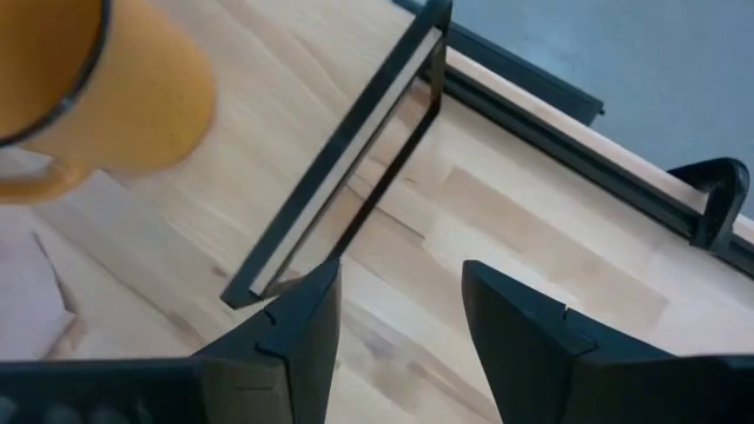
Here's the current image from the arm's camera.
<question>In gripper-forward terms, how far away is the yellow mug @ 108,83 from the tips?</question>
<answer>0.075 meters.</answer>
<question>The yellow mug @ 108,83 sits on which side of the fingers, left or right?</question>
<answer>Left.</answer>
